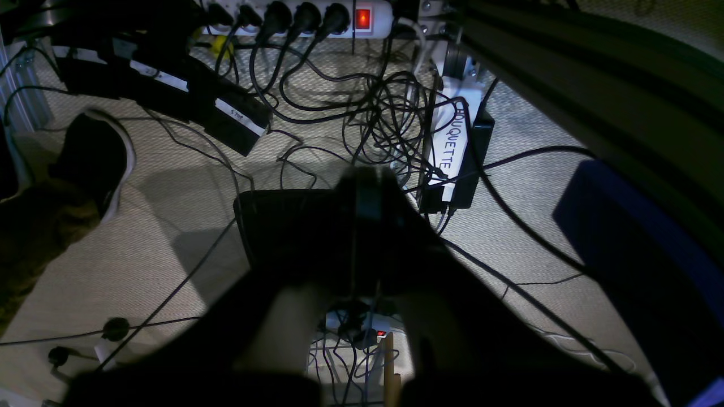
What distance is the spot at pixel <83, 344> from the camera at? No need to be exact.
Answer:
around 0.85 metres
